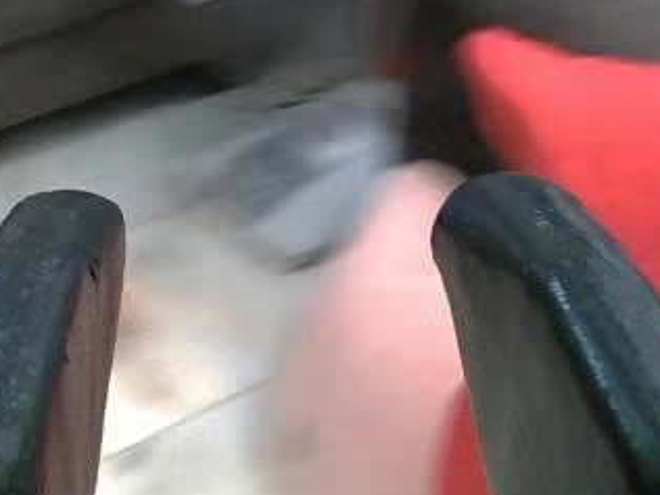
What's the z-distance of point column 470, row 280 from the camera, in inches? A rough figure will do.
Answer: Approx. 4 in
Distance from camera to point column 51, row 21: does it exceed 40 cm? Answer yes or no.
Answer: Yes
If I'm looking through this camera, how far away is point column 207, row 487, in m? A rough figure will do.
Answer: Approx. 0.81 m
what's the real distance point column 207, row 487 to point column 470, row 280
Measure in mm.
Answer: Approx. 764 mm
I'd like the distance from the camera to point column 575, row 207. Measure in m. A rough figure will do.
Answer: Approx. 0.09 m
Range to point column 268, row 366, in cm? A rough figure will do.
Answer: Approx. 90 cm
